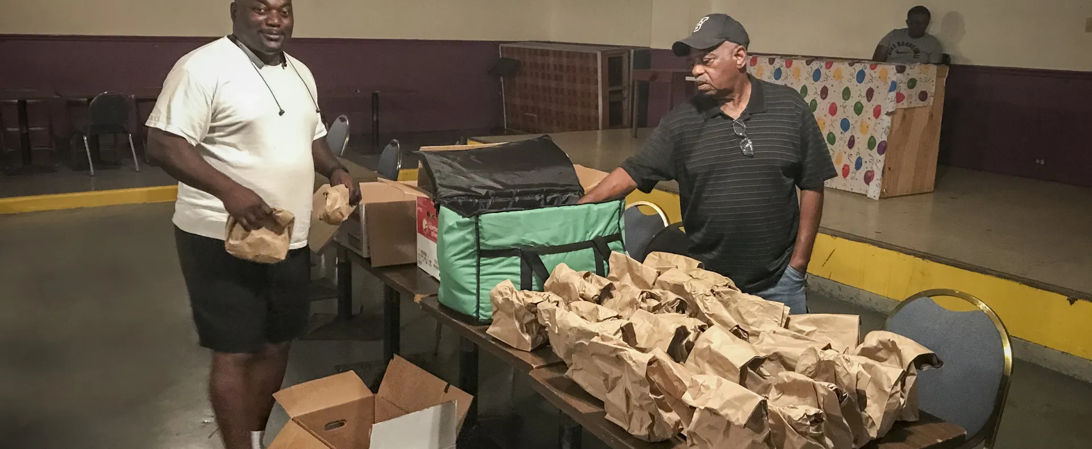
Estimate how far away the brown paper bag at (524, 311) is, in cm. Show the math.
Opposite edges: (492, 288), (556, 308)
Real size ≈ 15.8 cm
Size in the image = sqrt((556 - 492)^2 + (308 - 288)^2) = 67 px
Focal length ≈ 820 px
Depth = focal length * real size / size in the image = 820 * 15.8 / 67 = 193.4 cm
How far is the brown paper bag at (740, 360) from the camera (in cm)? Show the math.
Opposite edges: (694, 342), (772, 381)
Real size ≈ 16.5 cm
Size in the image = sqrt((772 - 694)^2 + (381 - 342)^2) = 87 px
Depth = focal length * real size / size in the image = 820 * 16.5 / 87 = 155.5 cm
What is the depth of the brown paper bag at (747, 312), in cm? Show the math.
Opposite edges: (714, 293), (789, 315)
Real size ≈ 17.3 cm
Size in the image = sqrt((789 - 714)^2 + (315 - 293)^2) = 78 px
Depth = focal length * real size / size in the image = 820 * 17.3 / 78 = 181.9 cm
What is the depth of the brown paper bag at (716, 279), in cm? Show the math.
Opposite edges: (688, 271), (740, 290)
Real size ≈ 13.3 cm
Size in the image = sqrt((740 - 688)^2 + (290 - 271)^2) = 55 px
Depth = focal length * real size / size in the image = 820 * 13.3 / 55 = 198.3 cm
